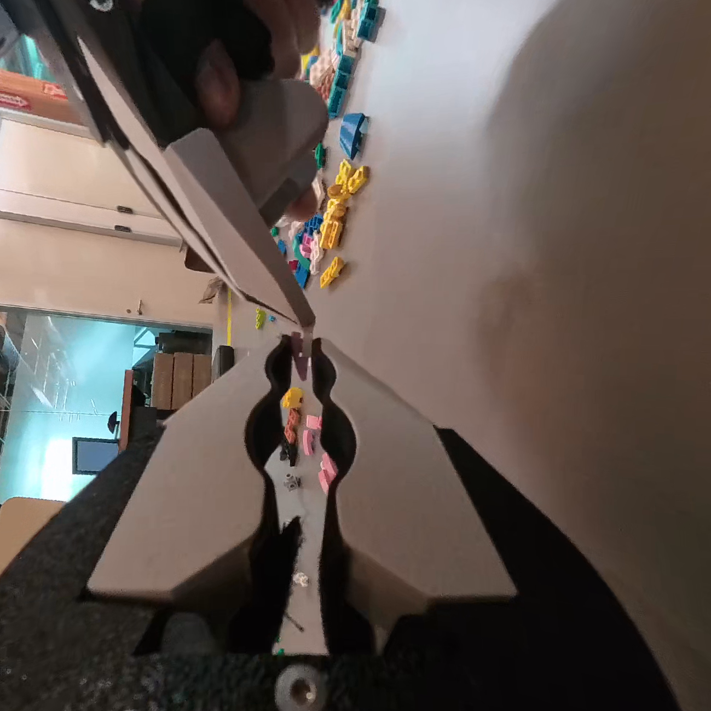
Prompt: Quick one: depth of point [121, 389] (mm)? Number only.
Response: 3793

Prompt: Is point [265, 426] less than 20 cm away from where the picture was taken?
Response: yes

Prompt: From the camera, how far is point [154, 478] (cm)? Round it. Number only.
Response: 8

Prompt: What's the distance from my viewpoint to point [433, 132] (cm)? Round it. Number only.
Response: 20

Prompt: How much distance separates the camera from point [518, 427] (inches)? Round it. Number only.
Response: 6

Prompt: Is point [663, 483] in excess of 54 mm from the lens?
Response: yes

